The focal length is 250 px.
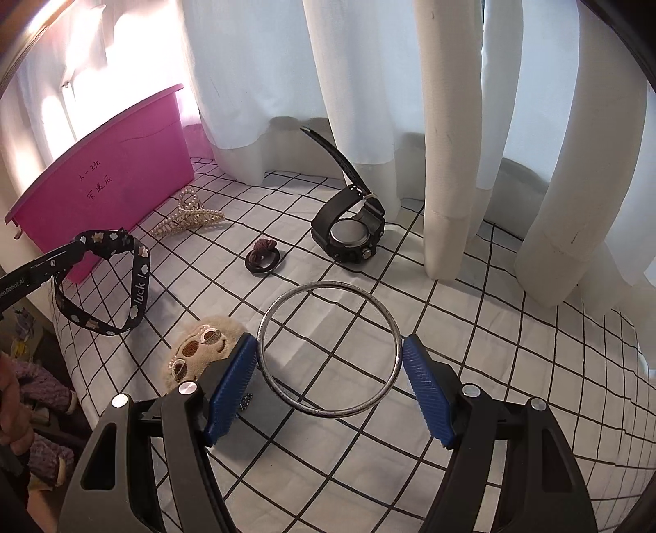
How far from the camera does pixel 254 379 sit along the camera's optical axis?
17.2 centimetres

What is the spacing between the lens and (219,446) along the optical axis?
13.8cm

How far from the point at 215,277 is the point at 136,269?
0.085 m

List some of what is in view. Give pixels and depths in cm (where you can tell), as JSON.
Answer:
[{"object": "black watch", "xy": [353, 230], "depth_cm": 23.7}, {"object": "headband", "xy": [140, 283], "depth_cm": 20.0}, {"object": "silver bangle", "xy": [330, 349]}, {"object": "fluffy beige hair clip", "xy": [201, 349], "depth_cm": 14.8}]

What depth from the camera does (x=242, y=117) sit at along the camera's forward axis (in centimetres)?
26.8

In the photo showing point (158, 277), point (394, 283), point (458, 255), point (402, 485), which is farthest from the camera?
point (158, 277)

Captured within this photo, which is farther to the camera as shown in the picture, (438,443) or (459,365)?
(459,365)

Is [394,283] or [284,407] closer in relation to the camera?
[284,407]

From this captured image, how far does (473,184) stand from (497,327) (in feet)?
0.398

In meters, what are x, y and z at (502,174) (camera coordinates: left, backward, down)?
(-0.191, -0.212, -0.115)

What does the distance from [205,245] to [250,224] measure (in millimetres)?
59

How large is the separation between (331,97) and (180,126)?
290 mm

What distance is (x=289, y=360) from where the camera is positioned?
0.180 meters

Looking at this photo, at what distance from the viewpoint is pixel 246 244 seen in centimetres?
26.4

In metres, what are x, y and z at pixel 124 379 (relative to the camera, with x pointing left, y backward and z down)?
(0.197, -0.168, 0.096)

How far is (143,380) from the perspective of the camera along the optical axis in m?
0.169

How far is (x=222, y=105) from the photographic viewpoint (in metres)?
0.247

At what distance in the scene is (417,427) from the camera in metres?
0.142
